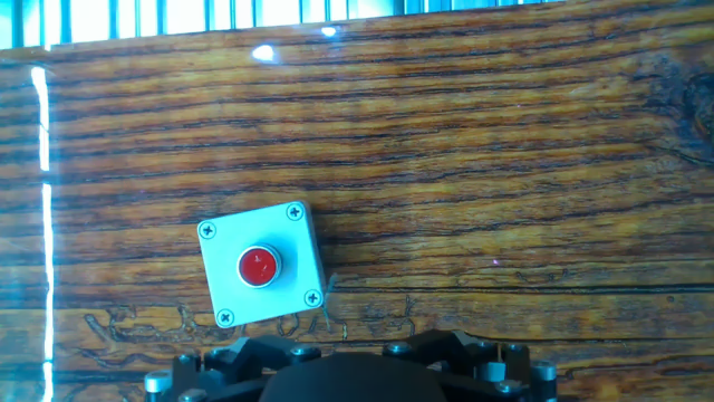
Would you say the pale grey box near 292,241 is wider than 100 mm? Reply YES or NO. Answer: NO
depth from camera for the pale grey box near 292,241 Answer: 32.9 cm
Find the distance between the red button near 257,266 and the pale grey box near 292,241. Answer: 2.8 cm
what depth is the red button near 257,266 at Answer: 31.5 cm
